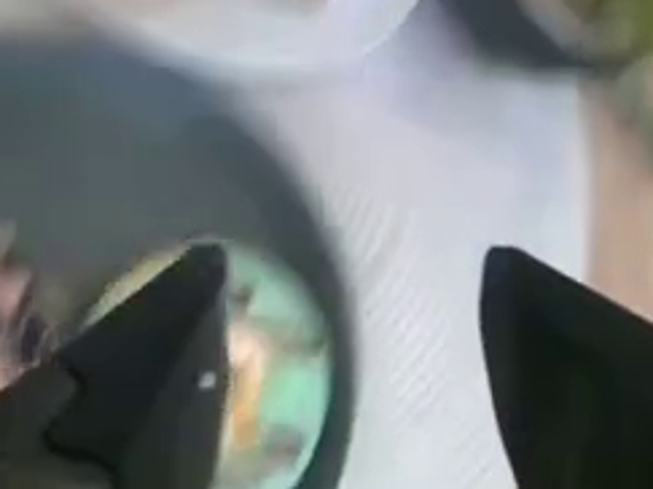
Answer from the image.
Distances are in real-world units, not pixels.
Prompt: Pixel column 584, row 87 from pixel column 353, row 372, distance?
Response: Around 8.1 inches.

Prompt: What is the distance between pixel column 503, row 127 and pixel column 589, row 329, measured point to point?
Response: Around 12.1 inches.

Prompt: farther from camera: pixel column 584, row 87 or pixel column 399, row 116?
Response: Pixel column 584, row 87.

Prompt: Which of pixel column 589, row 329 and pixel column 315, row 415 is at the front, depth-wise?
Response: Pixel column 589, row 329.

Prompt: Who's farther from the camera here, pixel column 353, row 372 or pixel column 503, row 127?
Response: Pixel column 503, row 127.

